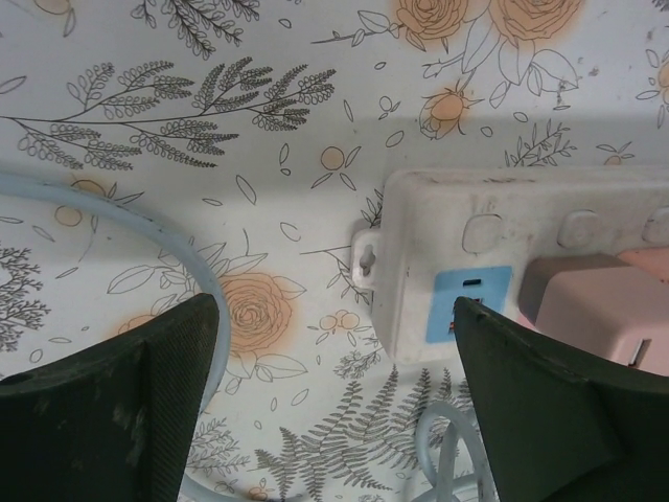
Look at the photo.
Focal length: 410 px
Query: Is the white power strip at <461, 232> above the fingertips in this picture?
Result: yes
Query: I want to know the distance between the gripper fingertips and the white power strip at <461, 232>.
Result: 5.3 centimetres
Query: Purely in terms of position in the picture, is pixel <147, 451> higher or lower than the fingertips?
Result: lower
